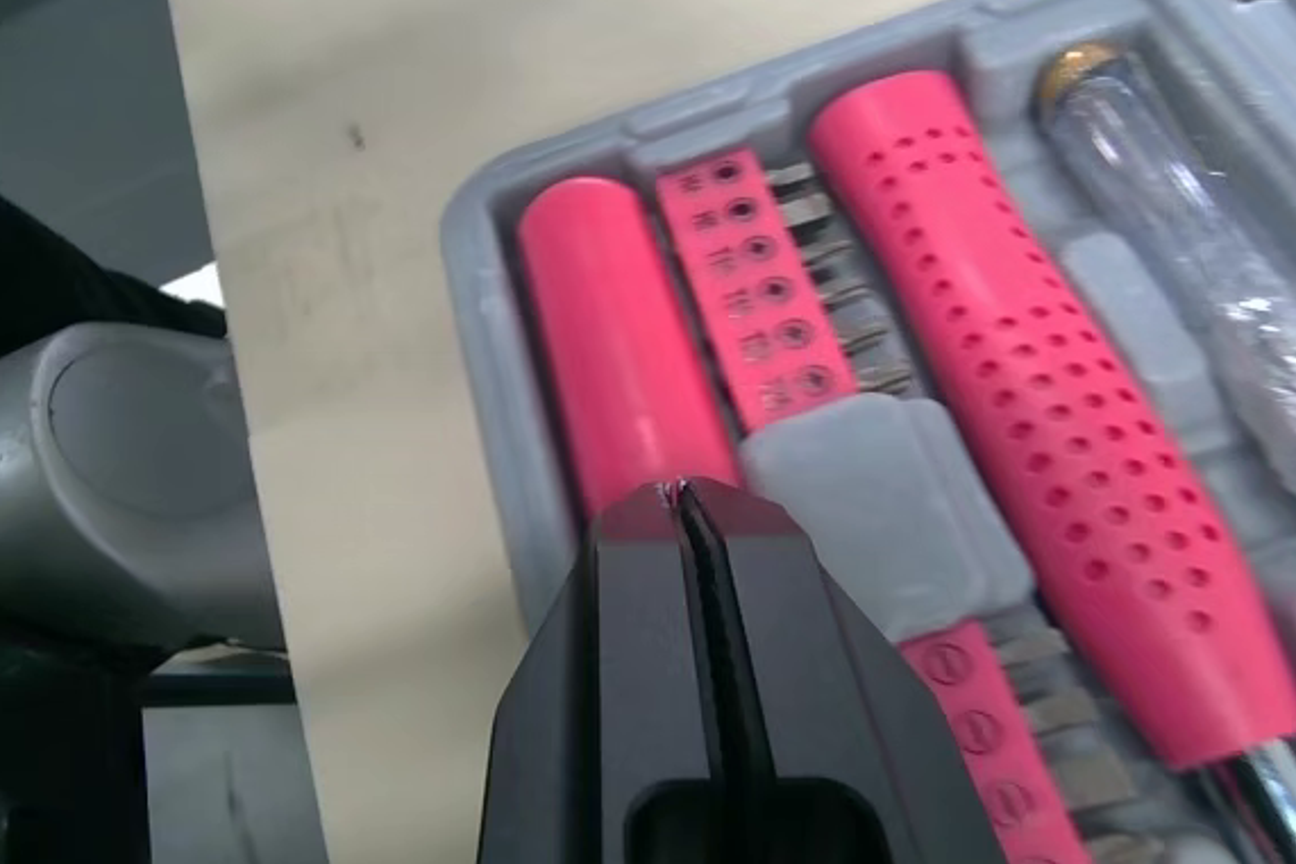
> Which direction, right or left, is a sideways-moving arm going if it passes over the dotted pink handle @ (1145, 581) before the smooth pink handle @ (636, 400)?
Left.
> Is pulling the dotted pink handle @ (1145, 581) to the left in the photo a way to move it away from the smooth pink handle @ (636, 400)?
No.
